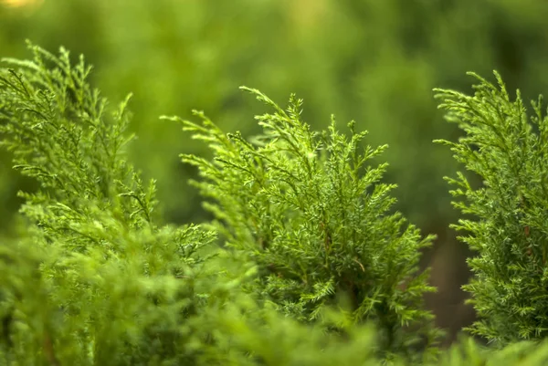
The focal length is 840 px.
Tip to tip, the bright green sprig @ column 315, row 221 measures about 23 cm.
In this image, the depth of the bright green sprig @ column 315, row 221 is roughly 58 cm.
